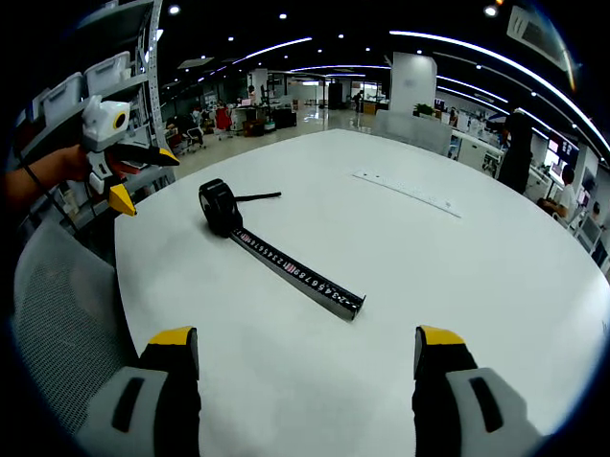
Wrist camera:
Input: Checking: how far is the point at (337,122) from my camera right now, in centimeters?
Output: It's roughly 429.5 centimeters from the lens.
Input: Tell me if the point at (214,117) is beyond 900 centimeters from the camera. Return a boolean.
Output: false
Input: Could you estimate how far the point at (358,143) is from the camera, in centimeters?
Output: It's about 86.3 centimeters away.
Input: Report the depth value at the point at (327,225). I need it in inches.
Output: Estimated at 14.0 inches.
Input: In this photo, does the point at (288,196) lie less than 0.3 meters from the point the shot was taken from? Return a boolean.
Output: false
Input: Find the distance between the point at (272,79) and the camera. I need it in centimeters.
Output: Somewhere near 471.4 centimeters.
